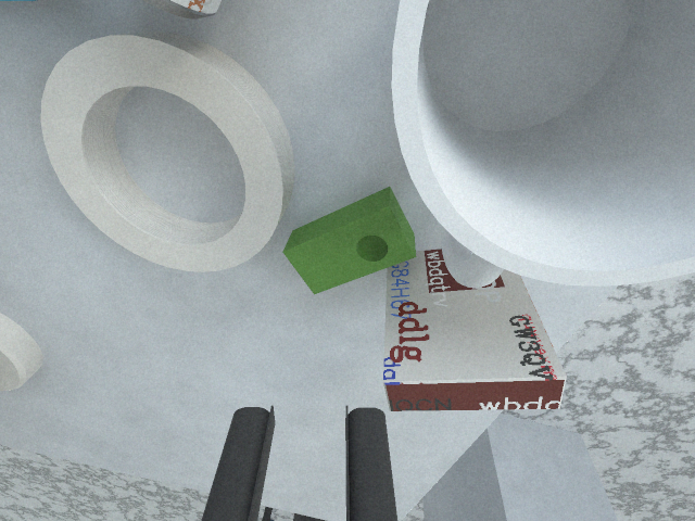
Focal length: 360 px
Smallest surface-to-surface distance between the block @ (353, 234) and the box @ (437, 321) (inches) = 0.2
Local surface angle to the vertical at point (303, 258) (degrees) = 90
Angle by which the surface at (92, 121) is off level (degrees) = 90
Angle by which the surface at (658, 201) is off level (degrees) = 87
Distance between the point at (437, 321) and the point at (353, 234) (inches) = 2.2
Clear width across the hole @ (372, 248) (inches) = 0.6
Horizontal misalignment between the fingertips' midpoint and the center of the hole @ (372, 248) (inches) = 1.0
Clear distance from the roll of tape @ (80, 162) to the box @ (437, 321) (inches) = 2.4
